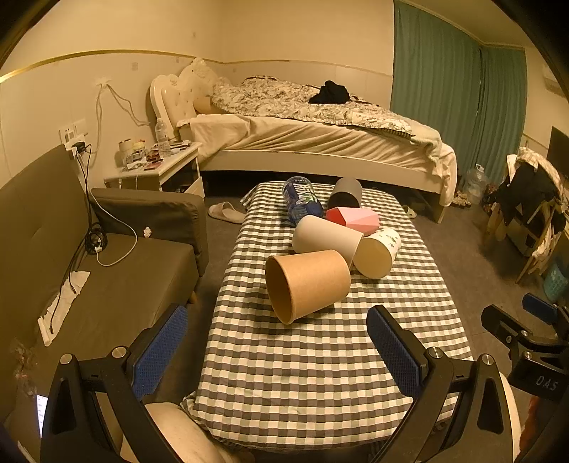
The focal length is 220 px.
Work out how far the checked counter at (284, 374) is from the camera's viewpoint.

222 mm.

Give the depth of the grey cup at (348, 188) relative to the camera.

It's 432 mm away.

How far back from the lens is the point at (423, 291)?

I'd say 309 mm.

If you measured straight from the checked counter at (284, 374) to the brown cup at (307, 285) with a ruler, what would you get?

~109 mm

